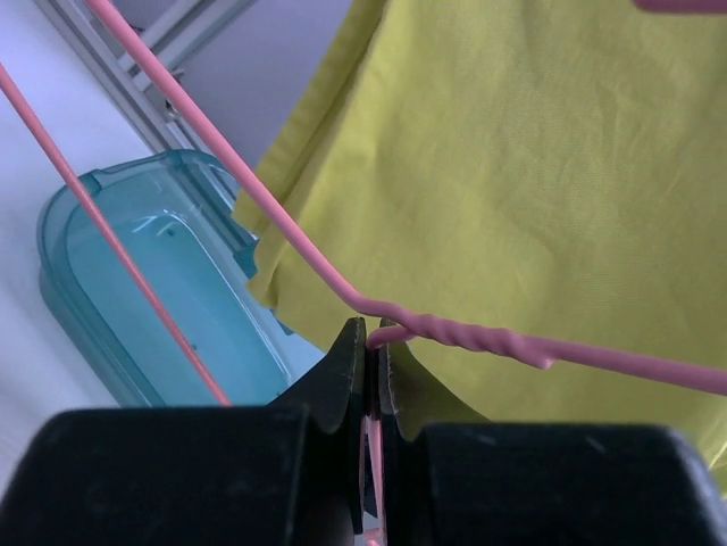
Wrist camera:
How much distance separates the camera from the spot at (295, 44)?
roughly 0.561 m
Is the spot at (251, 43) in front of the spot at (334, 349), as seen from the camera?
nope
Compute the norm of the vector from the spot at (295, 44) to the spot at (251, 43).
roughly 0.062 m
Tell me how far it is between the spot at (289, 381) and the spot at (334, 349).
roughly 0.489 m
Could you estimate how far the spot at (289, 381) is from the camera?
roughly 0.578 m
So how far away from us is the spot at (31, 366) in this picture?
roughly 0.345 m
